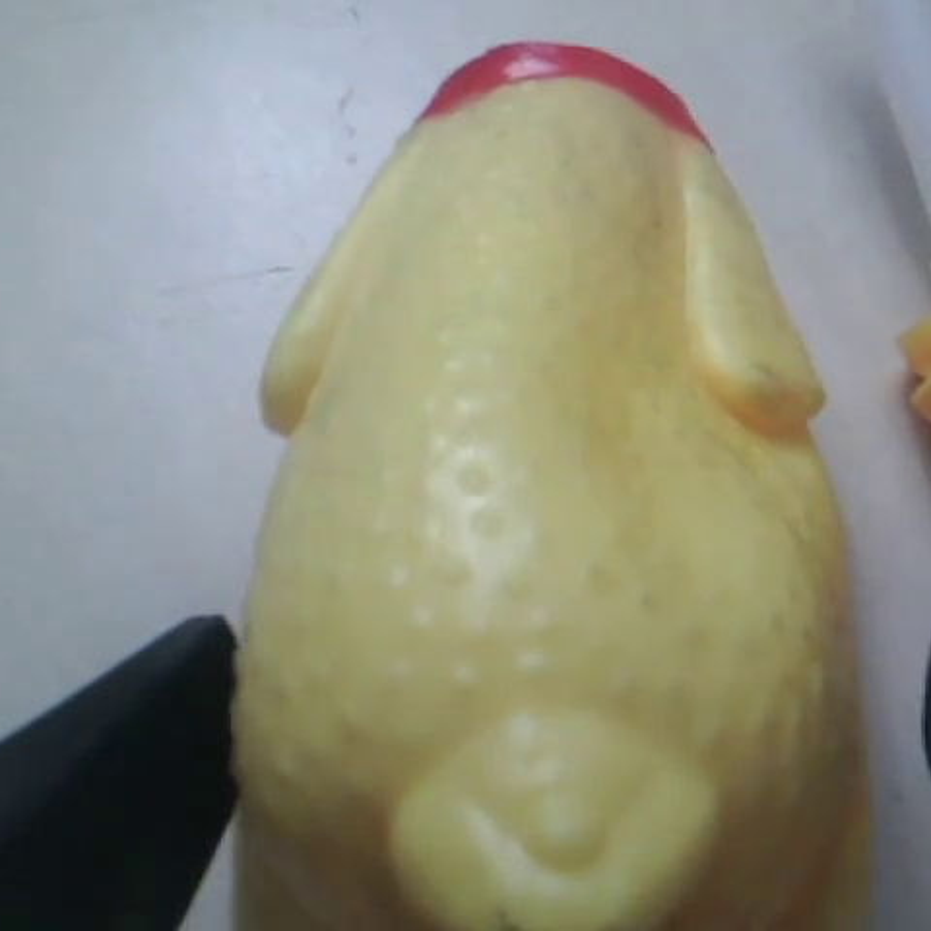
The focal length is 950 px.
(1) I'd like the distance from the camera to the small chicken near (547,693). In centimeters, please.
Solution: 7.9 centimetres.
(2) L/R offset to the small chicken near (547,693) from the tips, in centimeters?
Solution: Left: 0.5 centimetres.
